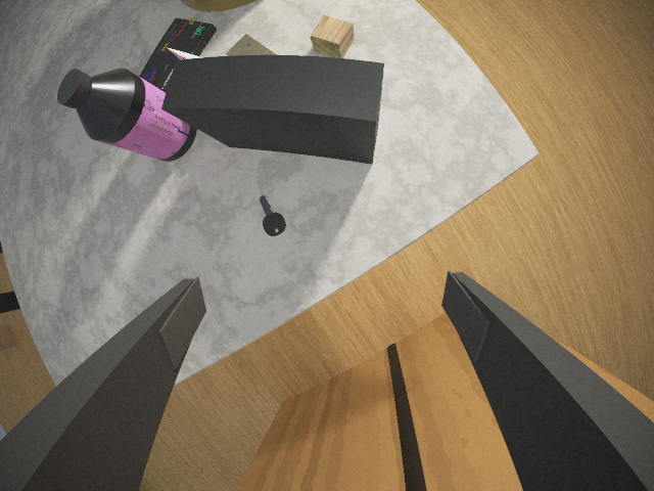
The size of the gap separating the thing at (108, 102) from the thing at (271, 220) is 0.11 m.
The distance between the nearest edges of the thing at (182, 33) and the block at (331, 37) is 0.14 m.
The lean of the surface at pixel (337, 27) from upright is 90 deg.
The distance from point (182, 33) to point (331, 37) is 0.20 m.
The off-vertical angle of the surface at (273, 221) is 90 deg.
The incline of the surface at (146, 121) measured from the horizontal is 90 deg.
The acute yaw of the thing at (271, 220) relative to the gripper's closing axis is 67 deg.
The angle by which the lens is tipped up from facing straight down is 8 deg.
